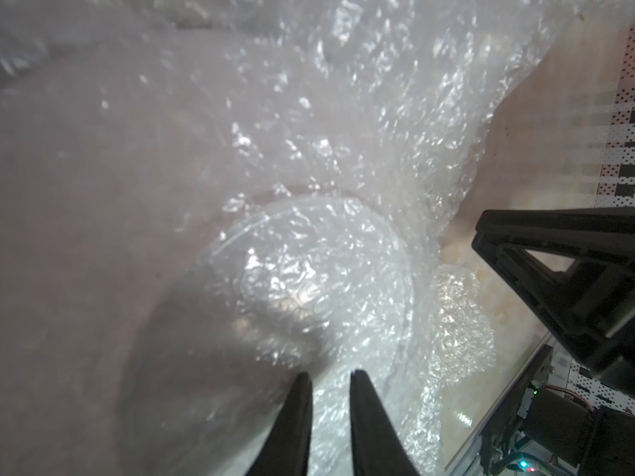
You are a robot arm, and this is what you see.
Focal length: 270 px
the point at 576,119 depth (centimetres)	26.7
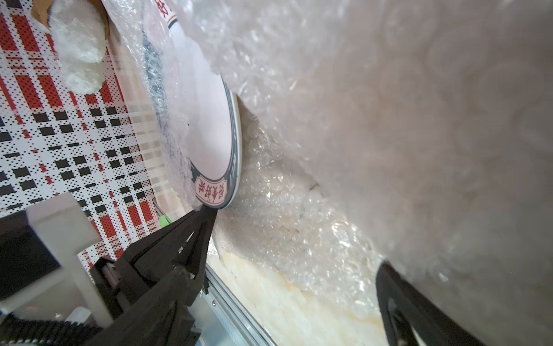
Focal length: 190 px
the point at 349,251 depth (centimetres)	10.5
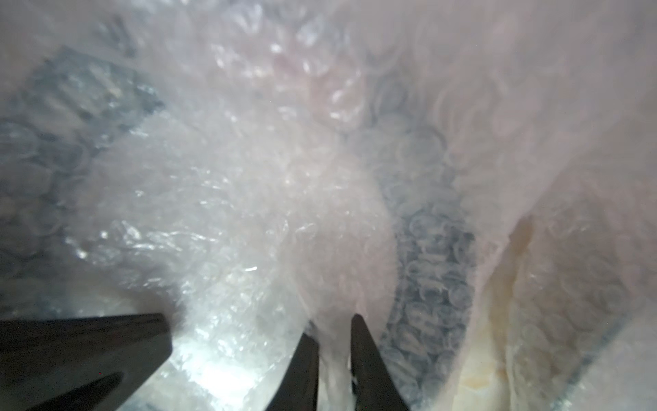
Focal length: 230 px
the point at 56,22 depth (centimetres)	8.0
